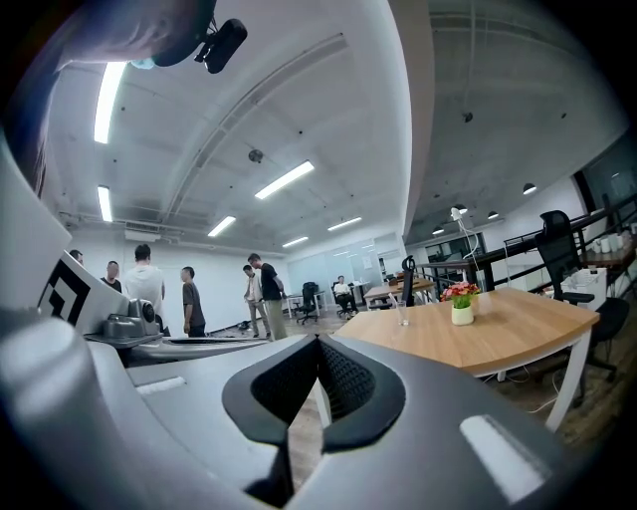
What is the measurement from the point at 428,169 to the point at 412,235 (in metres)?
2.974

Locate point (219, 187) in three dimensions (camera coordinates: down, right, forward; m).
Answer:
(-1.630, -2.311, 2.929)

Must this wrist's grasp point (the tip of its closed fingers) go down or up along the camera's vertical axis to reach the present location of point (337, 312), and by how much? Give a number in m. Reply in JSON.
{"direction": "down", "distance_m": 1.619}

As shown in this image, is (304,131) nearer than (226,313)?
Yes

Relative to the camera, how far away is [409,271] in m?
1.443

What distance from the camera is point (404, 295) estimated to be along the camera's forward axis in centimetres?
155.5

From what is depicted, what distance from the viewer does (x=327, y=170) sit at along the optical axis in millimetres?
3252

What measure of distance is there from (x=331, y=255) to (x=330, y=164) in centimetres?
355.4

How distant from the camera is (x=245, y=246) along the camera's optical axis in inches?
203.37

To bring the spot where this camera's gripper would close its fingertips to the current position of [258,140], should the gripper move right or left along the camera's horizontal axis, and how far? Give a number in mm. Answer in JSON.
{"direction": "left", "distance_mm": 1036}

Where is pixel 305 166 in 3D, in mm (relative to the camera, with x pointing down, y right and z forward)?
(-1336, -200, 1998)

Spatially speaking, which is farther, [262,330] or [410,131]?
[262,330]

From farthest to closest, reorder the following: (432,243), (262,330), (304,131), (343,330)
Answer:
(432,243), (262,330), (304,131), (343,330)

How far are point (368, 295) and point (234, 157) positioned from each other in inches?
132.53

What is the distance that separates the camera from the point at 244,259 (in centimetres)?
548.8

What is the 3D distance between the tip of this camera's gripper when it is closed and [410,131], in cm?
166.6

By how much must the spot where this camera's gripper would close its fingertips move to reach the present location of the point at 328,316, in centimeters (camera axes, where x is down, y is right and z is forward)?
(172.9, 31.9, 425.4)

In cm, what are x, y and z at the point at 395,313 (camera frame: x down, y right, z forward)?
(40.1, 55.4, 97.2)

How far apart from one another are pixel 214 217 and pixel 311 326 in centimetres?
428.4

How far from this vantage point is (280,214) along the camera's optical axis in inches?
191.04

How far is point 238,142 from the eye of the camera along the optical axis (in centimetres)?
202.2

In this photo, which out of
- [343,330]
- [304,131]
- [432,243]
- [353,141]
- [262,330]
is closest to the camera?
[343,330]

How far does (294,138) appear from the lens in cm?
223.6

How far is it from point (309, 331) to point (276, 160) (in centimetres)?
378.4

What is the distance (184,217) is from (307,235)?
4638 millimetres

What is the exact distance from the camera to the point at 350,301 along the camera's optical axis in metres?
4.191

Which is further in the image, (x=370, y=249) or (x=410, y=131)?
(x=370, y=249)
